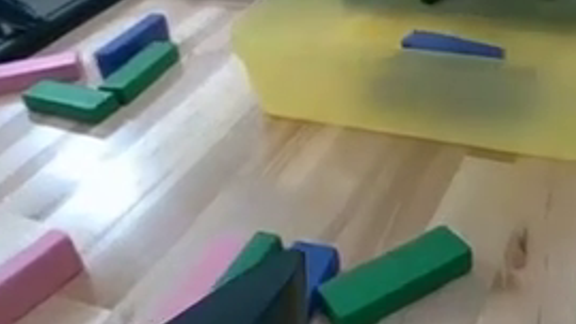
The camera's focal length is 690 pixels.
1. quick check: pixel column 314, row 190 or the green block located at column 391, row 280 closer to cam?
The green block located at column 391, row 280 is the nearer one.
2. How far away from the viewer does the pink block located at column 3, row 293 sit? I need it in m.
I'd say 0.363 meters.
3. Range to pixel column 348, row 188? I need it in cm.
Pixel column 348, row 188 sits about 41.4 centimeters away.
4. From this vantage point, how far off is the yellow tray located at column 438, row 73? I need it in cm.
Close to 40.1 centimeters.
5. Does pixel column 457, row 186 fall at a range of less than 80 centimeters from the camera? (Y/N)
Y
